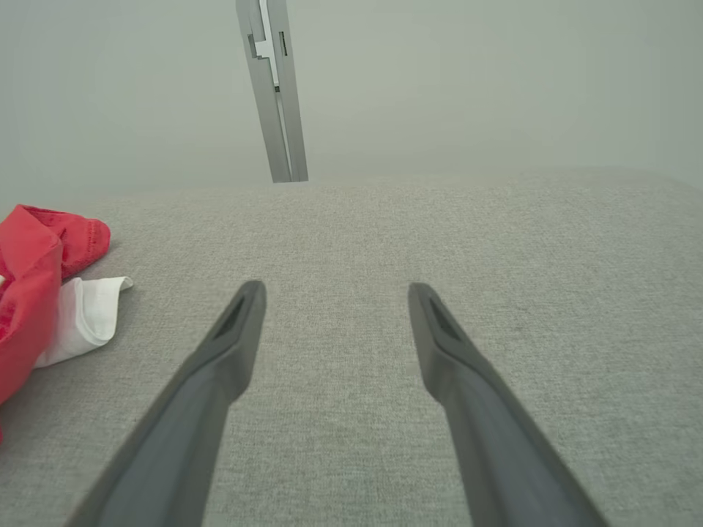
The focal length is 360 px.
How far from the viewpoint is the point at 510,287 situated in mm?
247

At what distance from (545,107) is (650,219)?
1.363 ft

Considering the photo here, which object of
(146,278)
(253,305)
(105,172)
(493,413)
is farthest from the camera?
(105,172)

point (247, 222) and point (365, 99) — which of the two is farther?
point (365, 99)

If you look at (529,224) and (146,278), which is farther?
(529,224)

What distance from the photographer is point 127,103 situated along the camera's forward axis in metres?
0.643

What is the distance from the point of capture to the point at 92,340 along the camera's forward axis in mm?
207

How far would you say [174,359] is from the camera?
205mm

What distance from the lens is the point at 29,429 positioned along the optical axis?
0.572ft

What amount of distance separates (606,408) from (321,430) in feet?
0.450

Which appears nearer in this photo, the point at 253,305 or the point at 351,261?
the point at 253,305

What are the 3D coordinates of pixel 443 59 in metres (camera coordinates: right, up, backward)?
(0.151, 0.337, -0.603)

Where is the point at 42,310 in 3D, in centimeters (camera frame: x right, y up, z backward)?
(-16.5, -2.5, -17.8)

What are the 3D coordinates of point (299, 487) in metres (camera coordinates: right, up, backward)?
(-0.023, -0.097, -0.155)

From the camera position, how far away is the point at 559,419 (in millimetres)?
176

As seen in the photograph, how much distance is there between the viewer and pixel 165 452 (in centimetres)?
5.7

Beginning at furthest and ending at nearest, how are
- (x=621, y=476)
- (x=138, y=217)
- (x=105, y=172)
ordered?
1. (x=105, y=172)
2. (x=138, y=217)
3. (x=621, y=476)

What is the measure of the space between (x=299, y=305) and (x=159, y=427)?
6.99 inches

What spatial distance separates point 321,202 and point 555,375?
24.9 cm

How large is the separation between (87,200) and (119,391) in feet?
1.110

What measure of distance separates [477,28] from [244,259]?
55.0cm

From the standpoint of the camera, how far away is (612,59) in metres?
0.600

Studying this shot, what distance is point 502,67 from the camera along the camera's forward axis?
61.0 centimetres
